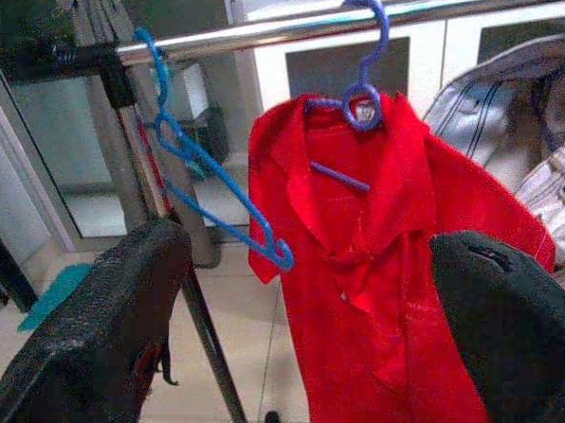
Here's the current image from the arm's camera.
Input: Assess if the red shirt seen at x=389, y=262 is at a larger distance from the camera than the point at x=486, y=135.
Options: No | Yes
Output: No
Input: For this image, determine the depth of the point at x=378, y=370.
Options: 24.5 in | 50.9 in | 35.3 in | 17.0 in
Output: 17.0 in
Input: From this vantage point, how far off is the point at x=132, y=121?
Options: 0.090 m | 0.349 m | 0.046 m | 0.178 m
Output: 0.349 m
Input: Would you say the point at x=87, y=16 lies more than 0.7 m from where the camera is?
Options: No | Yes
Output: Yes
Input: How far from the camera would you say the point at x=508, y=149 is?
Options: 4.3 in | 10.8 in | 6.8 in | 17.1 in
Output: 17.1 in
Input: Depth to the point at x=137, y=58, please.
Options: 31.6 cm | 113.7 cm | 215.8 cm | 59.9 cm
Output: 31.6 cm
